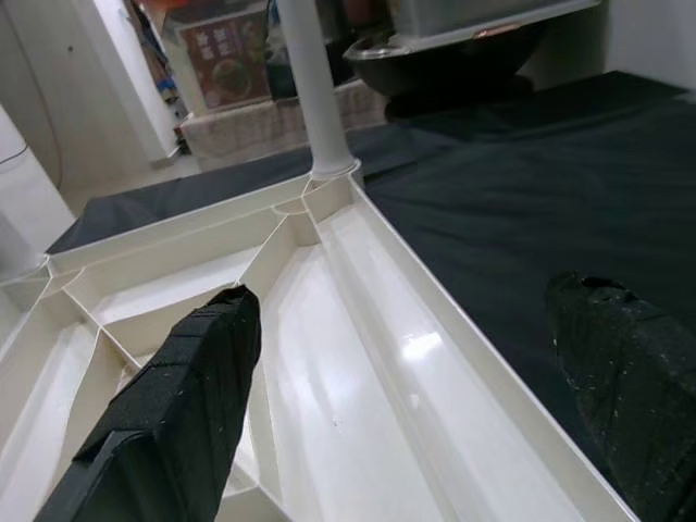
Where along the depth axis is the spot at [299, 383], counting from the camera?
237 mm
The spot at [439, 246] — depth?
328 mm
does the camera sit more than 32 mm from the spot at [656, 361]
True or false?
true
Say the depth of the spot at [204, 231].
388 mm
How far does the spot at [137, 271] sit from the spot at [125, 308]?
40 mm
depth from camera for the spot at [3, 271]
354 mm
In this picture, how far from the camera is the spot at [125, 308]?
364 mm
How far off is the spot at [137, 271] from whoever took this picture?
390 mm
